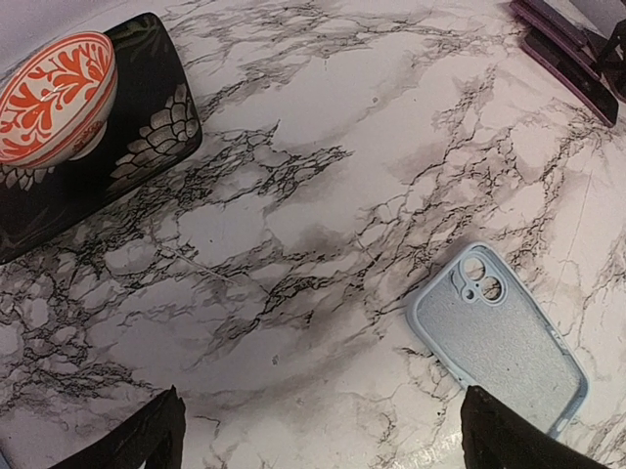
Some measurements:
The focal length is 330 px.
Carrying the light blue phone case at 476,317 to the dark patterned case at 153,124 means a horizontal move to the left in the frame.
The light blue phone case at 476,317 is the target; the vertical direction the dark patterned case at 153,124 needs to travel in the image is down.
